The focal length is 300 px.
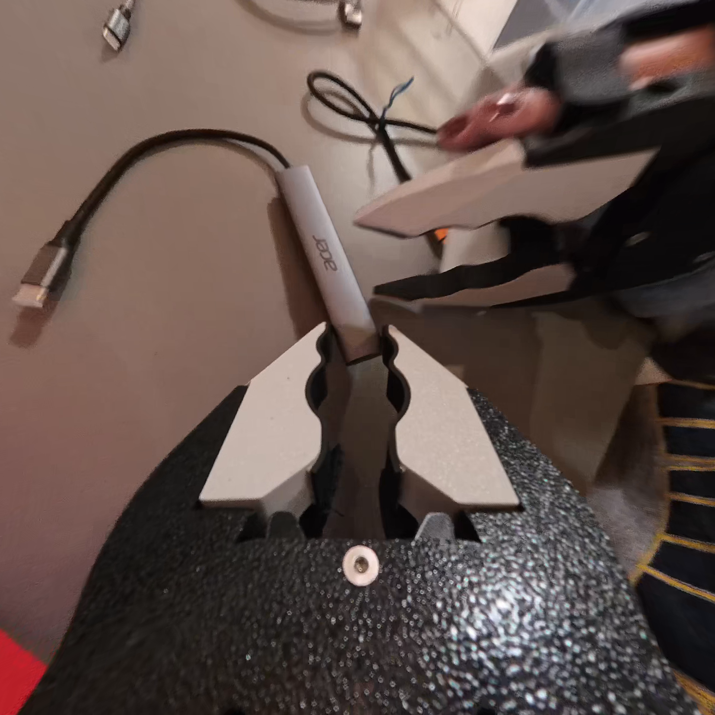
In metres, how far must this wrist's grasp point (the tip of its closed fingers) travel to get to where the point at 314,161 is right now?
0.123

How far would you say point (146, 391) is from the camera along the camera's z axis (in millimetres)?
141

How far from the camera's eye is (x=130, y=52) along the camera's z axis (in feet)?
0.592

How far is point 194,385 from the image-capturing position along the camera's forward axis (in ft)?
0.481

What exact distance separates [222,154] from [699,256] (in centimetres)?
24.9

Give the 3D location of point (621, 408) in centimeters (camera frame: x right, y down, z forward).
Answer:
(18.2, 3.5, 20.7)

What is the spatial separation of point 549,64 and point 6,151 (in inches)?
9.69

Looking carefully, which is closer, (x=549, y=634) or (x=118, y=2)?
(x=549, y=634)

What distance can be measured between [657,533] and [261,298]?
0.814 ft

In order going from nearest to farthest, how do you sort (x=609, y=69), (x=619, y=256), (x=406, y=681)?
(x=406, y=681)
(x=609, y=69)
(x=619, y=256)

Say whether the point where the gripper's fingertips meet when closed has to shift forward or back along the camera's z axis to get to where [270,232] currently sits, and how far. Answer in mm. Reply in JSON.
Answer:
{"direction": "forward", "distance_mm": 23}

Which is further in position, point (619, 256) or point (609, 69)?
point (619, 256)

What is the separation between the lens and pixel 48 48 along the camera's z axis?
0.169 m

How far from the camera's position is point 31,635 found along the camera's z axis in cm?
11.2

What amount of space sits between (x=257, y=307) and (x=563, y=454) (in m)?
0.204

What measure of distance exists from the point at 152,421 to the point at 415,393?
123 mm

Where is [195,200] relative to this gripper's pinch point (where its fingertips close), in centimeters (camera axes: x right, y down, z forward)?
(-9.1, -7.3, 1.6)

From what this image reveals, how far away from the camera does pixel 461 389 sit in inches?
3.69

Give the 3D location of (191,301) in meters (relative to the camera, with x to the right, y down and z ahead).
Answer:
(-0.086, -0.029, 0.155)

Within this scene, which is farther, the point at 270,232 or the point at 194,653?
the point at 270,232

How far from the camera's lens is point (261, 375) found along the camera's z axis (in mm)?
99

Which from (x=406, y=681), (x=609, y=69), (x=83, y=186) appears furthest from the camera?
(x=83, y=186)

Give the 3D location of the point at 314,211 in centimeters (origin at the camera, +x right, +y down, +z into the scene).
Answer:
(-2.4, -8.2, 16.8)

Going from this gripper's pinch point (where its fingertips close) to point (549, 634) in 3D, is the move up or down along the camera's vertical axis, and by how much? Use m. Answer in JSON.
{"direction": "down", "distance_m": 0.054}

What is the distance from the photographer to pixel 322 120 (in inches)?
8.00

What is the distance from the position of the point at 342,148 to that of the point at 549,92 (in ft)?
0.449

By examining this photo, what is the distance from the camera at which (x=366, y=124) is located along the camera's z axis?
0.212 meters
